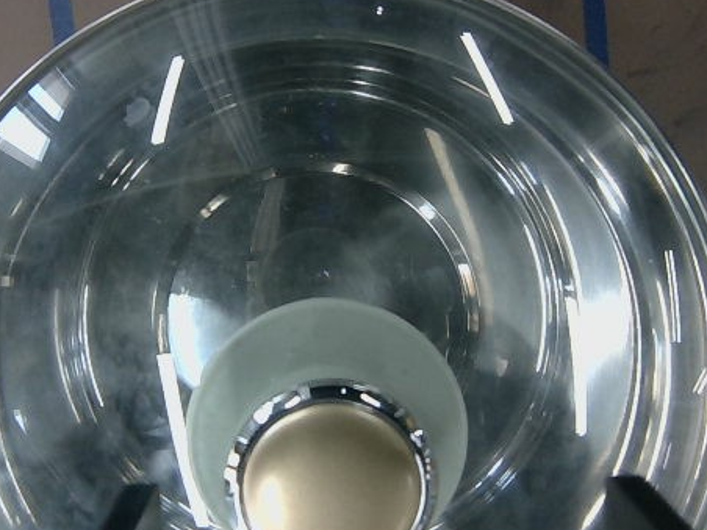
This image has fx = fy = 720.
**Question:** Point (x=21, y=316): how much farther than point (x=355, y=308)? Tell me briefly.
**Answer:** Depth-wise, point (x=21, y=316) exceeds point (x=355, y=308) by 4.7 centimeters.

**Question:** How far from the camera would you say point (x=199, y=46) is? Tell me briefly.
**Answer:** The picture puts point (x=199, y=46) at a depth of 19.9 centimeters.

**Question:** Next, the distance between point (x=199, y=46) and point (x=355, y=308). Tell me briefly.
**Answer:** Point (x=199, y=46) and point (x=355, y=308) are 9.0 centimeters apart.

